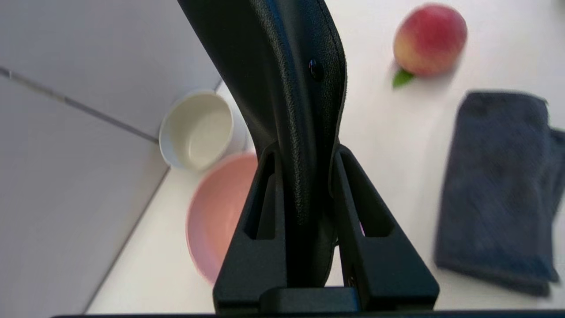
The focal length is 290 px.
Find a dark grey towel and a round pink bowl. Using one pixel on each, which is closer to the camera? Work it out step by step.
Dark grey towel: at (505, 176), depth ≈ 28.1 cm
Round pink bowl: at (220, 194), depth ≈ 35.1 cm
Comparison: 28.1 < 35.1
Answer: dark grey towel
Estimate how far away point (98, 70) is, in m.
0.296
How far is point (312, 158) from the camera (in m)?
0.098
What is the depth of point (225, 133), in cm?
42.7
